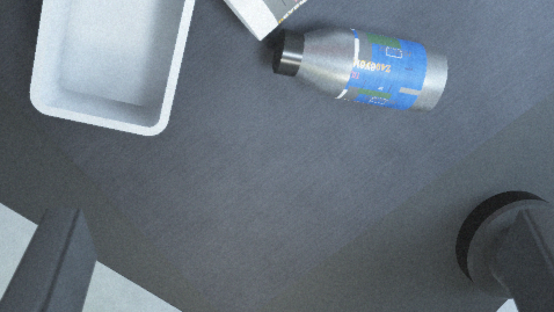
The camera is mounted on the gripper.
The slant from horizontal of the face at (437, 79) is 9 degrees.
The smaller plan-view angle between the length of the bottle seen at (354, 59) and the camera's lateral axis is 12 degrees.
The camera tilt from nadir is 20 degrees.
